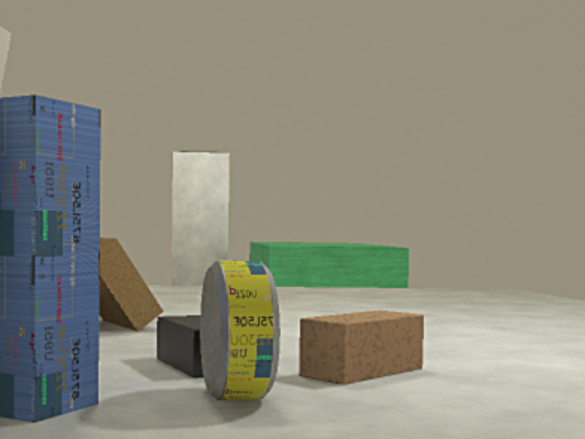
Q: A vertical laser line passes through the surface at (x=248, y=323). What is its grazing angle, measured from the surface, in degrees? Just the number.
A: 13
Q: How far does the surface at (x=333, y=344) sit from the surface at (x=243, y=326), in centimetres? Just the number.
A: 11
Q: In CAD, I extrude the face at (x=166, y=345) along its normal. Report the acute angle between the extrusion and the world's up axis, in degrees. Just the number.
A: 90
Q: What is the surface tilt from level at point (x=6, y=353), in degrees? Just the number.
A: 90
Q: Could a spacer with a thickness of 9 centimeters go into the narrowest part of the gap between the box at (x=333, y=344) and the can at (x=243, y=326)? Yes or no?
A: no
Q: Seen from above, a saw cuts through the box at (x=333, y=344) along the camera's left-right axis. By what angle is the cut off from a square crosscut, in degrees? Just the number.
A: 42
